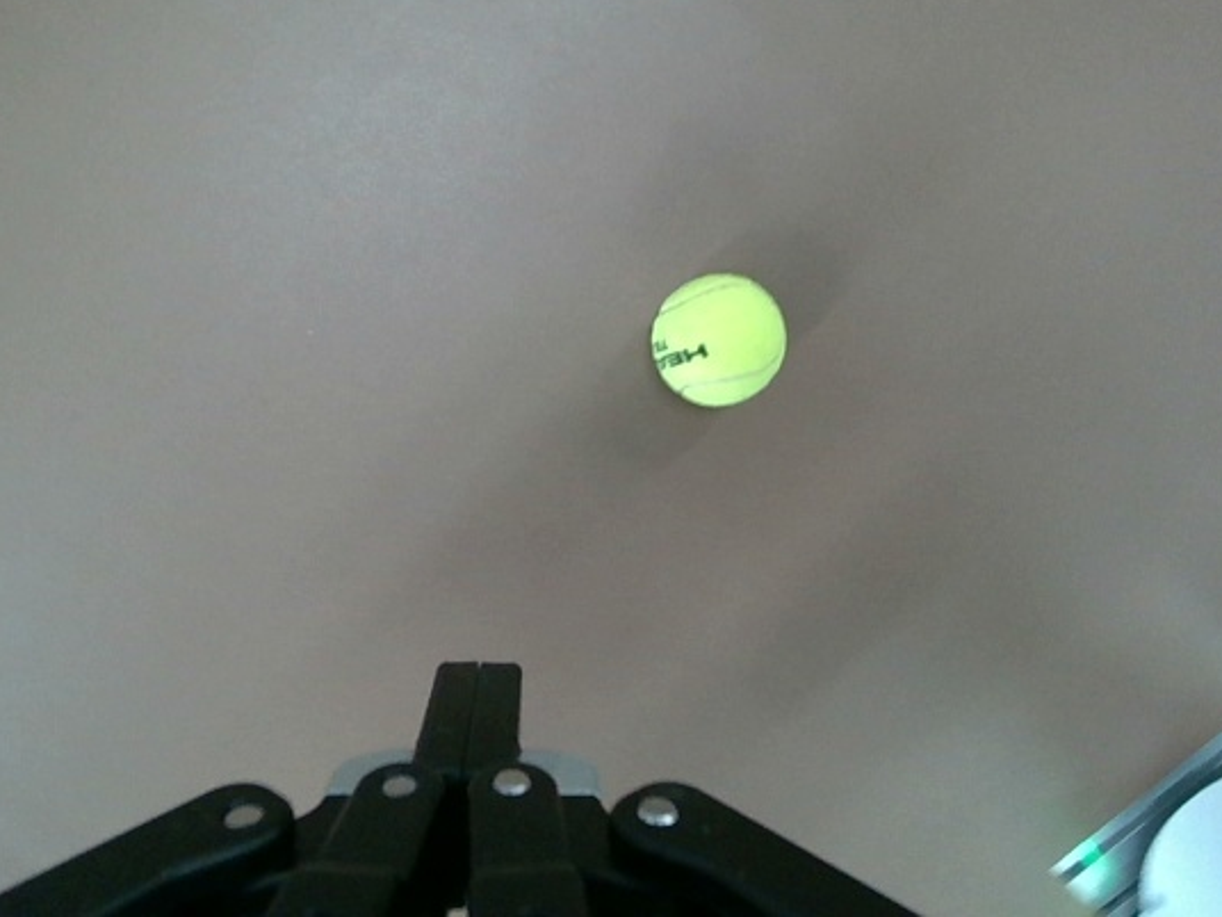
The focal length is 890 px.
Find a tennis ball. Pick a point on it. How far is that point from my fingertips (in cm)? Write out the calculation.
Where the fingertips would meet: pixel (476, 713), depth ≈ 16.4 cm
Tennis ball: pixel (719, 334), depth ≈ 41.3 cm
Ahead = object depth − fingertip depth = 41.3 − 16.4 = 24.9 cm
Right of the fingertips ≈ 9.8 cm
Down from the fingertips ≈ -8.3 cm
Total distance = √(ahead² + right² + down²) = √(24.9² + 9.8² + (-8.3)²) = 28.0 cm
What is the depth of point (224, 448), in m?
0.48
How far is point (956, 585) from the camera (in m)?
0.51
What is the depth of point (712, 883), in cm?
9.6
